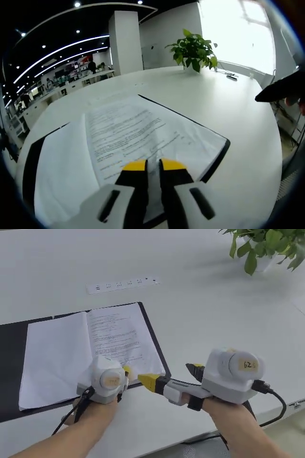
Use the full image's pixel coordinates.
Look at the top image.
**Question:** What's the spatial distance between the printed page near (134, 134) and point (124, 45)?
**Answer:** Somewhere around 282.1 cm.

**Question:** Determine the distance from point (236, 96) to point (218, 130).
**Answer:** approx 26.6 cm

**Question:** How far is the printed page near (134, 134) from me, looking through this camera?
**Answer:** Its depth is about 16.3 cm.

**Question:** Would you say point (218, 130) sits under 8 cm away from the camera?
**Answer:** no

**Question:** Say whether point (135, 96) sits closer to the lens than point (157, 76) does.
**Answer:** yes

**Question:** i need the depth for point (169, 129)
**Answer:** I'd say 16.5 cm.

**Question:** Is point (105, 71) in excess of 160 cm from the lens?
**Answer:** yes

**Question:** Say the depth of point (124, 45).
**Answer:** About 214.5 cm from the camera.

